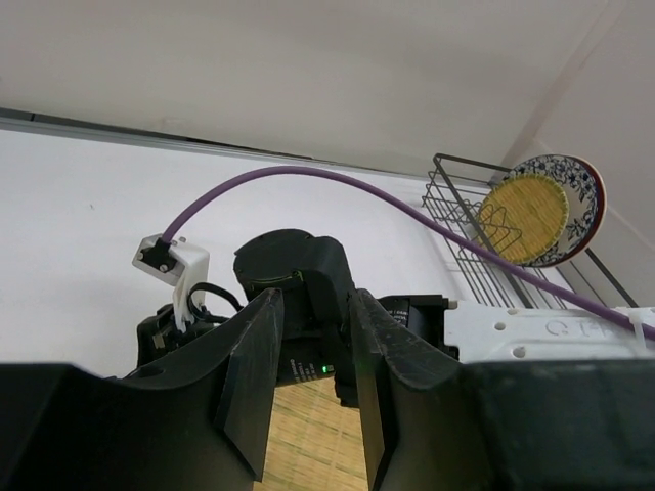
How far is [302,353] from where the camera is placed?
289 mm

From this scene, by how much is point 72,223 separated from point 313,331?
1.288 ft

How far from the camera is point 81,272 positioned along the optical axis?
0.456 metres

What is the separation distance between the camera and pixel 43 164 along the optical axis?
54.5cm

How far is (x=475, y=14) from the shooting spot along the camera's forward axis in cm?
69.9

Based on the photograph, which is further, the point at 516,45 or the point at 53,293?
the point at 516,45

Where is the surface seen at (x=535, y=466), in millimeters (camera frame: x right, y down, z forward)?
(15, 16, 29)

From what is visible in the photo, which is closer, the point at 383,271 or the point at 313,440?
the point at 313,440

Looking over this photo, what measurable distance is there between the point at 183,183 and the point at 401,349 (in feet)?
1.958

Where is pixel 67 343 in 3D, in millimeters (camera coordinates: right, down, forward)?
(-265, 92, 399)

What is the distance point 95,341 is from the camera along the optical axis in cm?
41.0

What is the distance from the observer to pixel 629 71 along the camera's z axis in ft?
2.484

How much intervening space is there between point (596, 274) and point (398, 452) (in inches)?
36.47

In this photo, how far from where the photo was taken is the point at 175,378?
0.219 feet

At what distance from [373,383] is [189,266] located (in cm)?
23.9

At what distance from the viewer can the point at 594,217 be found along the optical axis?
25.54 inches

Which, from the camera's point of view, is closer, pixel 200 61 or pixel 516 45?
pixel 200 61

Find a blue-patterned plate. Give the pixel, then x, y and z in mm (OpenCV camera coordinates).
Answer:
(573,184), at (423, -116, 691)
